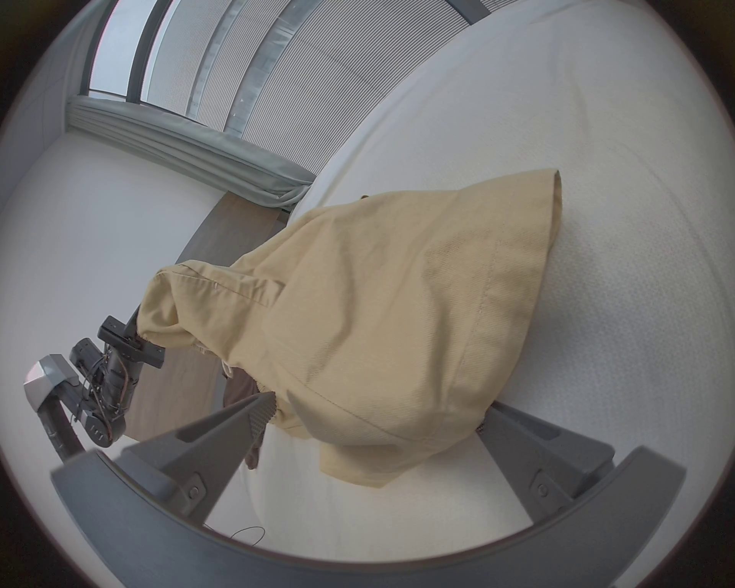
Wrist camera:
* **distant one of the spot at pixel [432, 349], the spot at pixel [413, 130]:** spot at pixel [413, 130]
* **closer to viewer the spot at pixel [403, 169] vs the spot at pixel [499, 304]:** spot at pixel [499, 304]
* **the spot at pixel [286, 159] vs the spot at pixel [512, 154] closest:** spot at pixel [512, 154]
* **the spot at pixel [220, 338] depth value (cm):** 16.9
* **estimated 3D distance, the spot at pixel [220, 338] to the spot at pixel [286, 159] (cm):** 126.5
